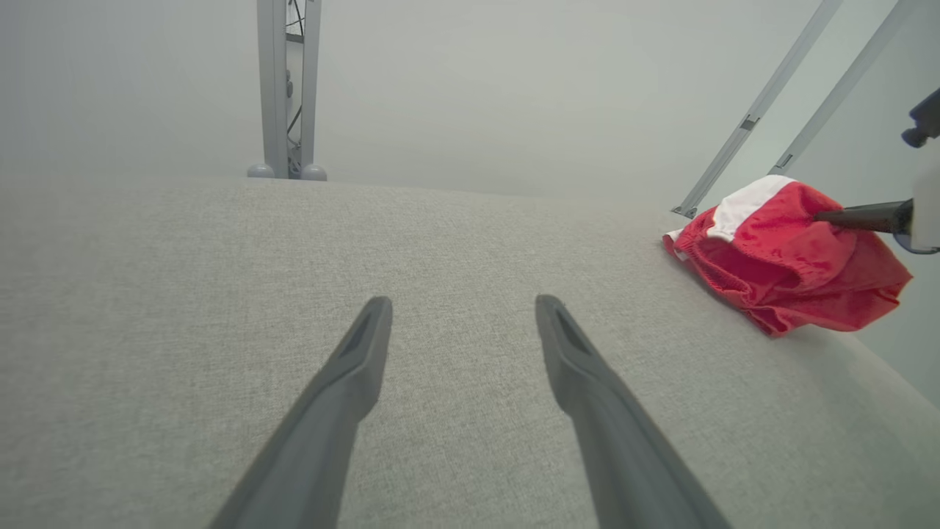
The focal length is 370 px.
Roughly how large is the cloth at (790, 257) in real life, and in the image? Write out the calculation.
Actual size: about 13.0 cm
Endpoints: (744, 314), (836, 203)
Apparent size = sqrt((836 - 744)^2 + (314 - 203)^2) = 144 px
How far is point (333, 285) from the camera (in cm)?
21.0
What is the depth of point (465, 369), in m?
0.188
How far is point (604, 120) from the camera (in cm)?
72.5
